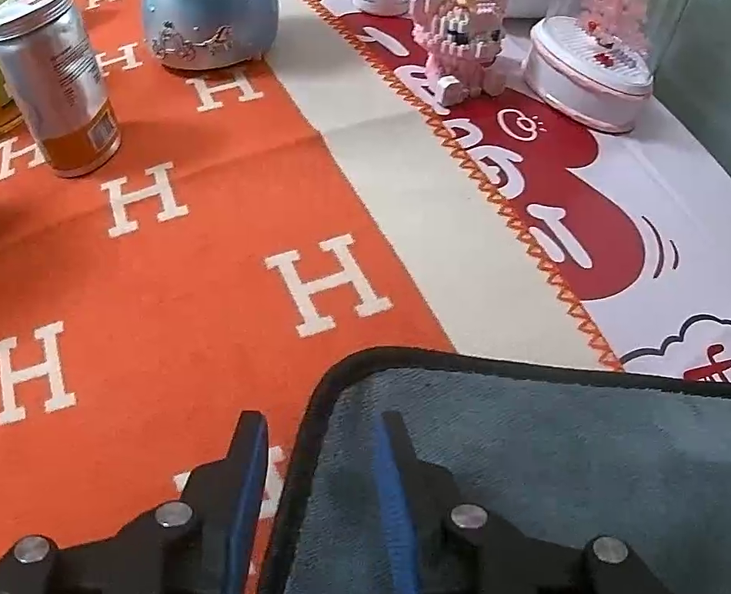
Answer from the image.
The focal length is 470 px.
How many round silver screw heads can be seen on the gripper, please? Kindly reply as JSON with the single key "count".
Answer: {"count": 4}
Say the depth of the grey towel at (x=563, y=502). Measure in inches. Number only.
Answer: 6.4
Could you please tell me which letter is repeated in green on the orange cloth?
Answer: The repeated letter is an H, but it is cream-coloured rather than green.
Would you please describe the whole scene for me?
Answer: A gripper with dark, blue-edged fingers is held over a surface covered by a patterned cloth and a grey mat with a black border. Towards the back there are a silver drink can, a shiny blue container, a pink figure that looks made of small blocks, and a round white container with pink trim. A white surface with red printed graphics is on the right.
